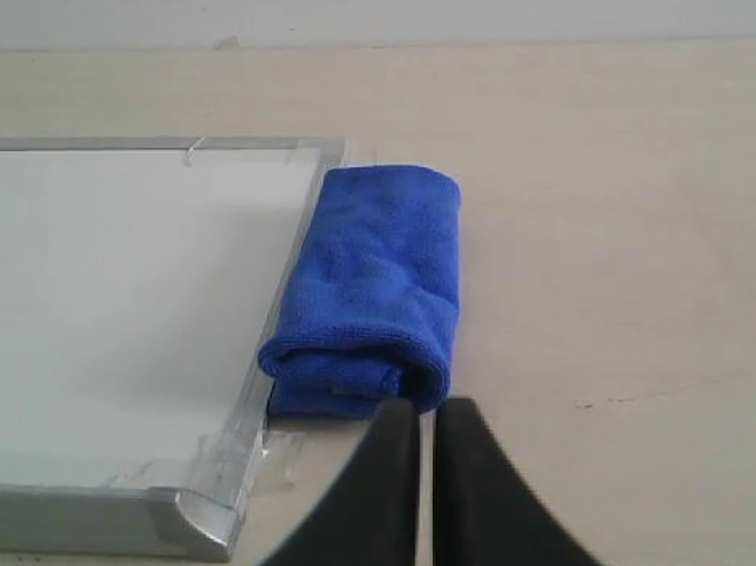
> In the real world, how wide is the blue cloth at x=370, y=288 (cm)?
Roughly 8.4 cm
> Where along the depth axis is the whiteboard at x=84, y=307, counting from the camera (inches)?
Roughly 16.2 in
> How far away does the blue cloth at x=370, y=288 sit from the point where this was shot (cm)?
Roughly 36.4 cm
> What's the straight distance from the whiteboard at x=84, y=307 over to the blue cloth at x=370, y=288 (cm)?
Roughly 16.0 cm
